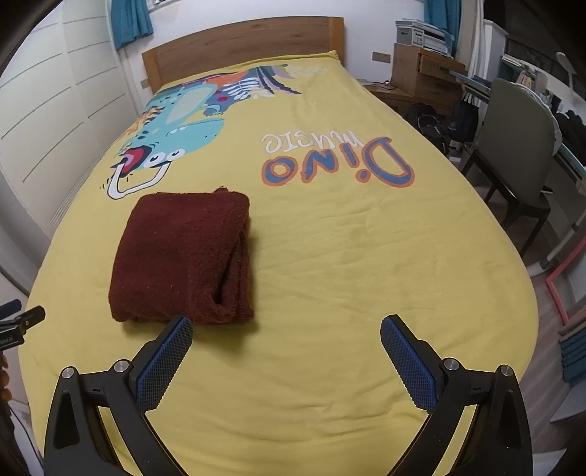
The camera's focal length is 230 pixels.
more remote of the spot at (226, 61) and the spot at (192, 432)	The spot at (226, 61).
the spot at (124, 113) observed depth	124.5 centimeters.
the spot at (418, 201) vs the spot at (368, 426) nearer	The spot at (368, 426).
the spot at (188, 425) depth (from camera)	20.8 centimeters.
